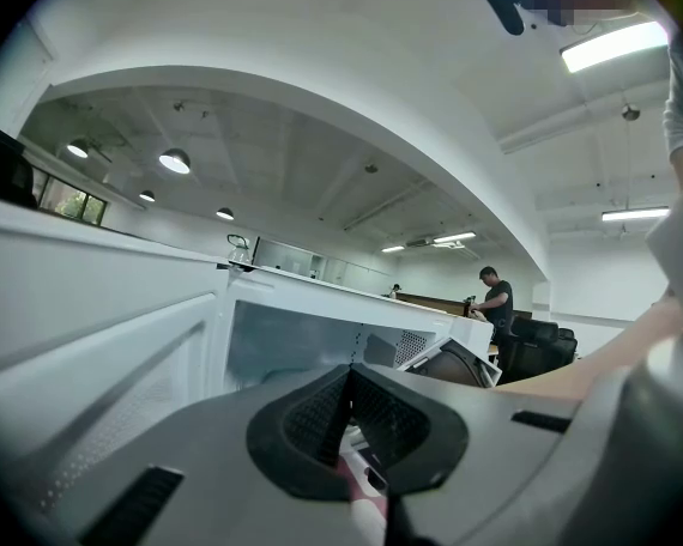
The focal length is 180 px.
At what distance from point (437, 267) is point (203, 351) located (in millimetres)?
5597

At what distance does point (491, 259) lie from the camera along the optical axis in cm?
379.3

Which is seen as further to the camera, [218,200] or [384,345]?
[218,200]

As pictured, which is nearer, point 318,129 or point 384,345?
point 384,345

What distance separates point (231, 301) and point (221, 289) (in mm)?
27

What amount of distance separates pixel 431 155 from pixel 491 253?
4.161 metres

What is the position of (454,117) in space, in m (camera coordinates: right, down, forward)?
(1.228, -1.704, 1.408)

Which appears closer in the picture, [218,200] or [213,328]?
[213,328]

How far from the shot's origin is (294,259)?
5.463m

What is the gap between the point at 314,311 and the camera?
17.5cm

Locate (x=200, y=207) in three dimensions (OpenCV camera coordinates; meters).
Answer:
(-4.057, -1.877, 4.301)

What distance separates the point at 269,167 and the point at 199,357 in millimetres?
4416

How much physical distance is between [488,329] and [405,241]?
539.0 centimetres

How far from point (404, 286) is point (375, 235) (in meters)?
1.862

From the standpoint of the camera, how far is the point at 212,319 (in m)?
0.119

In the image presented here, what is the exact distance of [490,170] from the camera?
160.7 cm

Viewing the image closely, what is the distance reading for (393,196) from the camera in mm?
3613

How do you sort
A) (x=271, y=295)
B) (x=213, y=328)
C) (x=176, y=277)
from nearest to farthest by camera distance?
(x=176, y=277), (x=213, y=328), (x=271, y=295)

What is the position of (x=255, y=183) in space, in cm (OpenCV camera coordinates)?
(-223.0, -231.8, 417.9)

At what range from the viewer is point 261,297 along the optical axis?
15.5cm

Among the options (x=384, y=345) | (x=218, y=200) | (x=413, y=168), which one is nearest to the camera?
(x=384, y=345)

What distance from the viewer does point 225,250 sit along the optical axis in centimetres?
464.7

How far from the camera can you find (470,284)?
4.082m
